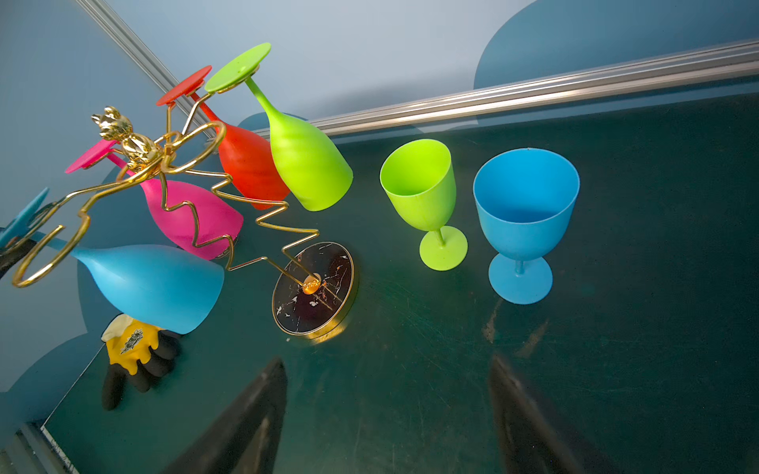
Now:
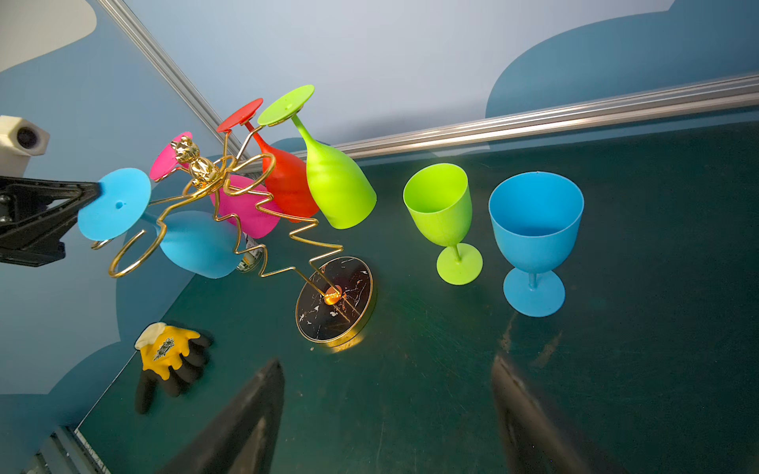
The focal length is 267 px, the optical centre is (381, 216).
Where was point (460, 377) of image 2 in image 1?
[442, 369]
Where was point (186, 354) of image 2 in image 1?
[156, 347]
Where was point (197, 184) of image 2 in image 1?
[134, 167]
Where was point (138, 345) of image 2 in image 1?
[104, 337]
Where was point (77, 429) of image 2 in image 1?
[43, 426]
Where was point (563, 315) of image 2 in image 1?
[550, 302]
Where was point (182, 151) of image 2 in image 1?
[107, 125]
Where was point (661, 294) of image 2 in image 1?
[652, 279]
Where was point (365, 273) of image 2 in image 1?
[346, 258]
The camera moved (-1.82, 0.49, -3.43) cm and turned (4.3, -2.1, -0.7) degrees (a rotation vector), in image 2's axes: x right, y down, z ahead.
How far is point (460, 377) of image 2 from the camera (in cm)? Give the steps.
Match in image 1: (442, 369)
Lens distortion: small, but non-square pixels can throw off triangulation
Depth by eye ≈ 33.7 cm
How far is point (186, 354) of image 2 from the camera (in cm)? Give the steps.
Match in image 1: (156, 347)
Lens distortion: small, but non-square pixels can throw off triangulation
Depth by eye ≈ 52.0 cm
